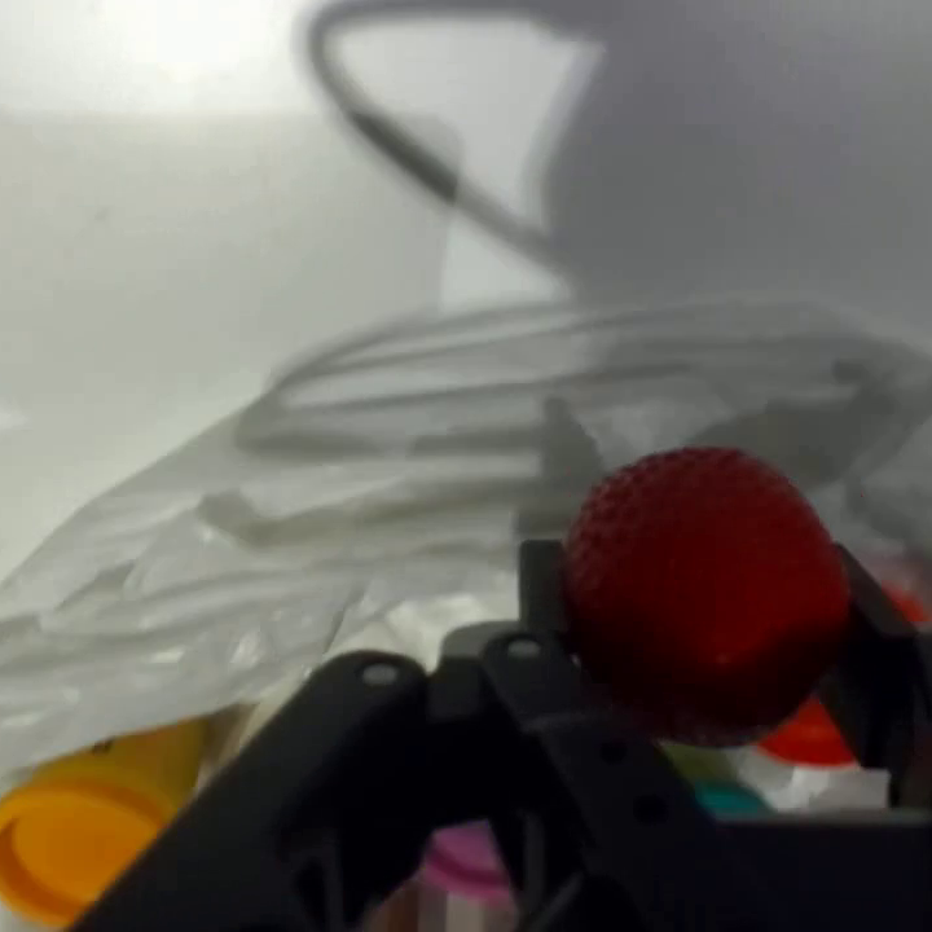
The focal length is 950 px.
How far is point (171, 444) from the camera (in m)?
0.247
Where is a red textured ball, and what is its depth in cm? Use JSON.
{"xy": [703, 588], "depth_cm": 13.4}
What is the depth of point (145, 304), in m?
0.231
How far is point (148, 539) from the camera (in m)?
0.214
